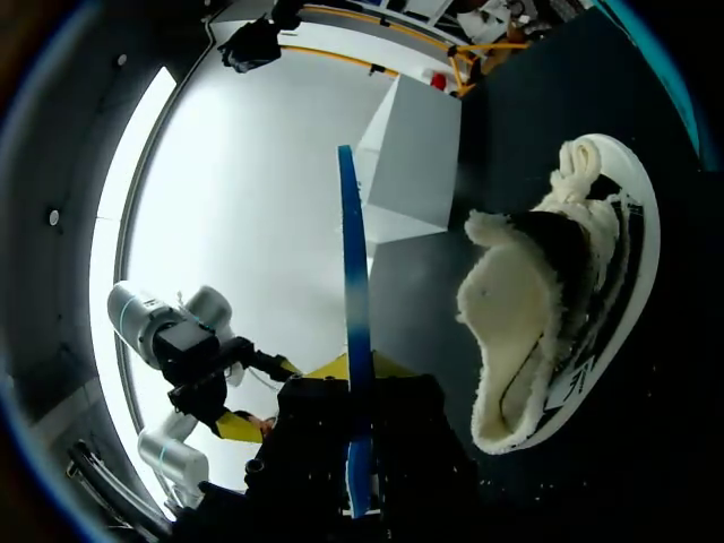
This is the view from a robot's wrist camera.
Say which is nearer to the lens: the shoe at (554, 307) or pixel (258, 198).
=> the shoe at (554, 307)
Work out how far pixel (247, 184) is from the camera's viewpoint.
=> 1.42 meters
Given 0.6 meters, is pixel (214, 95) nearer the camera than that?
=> no
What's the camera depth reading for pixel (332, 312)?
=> 1.61 meters
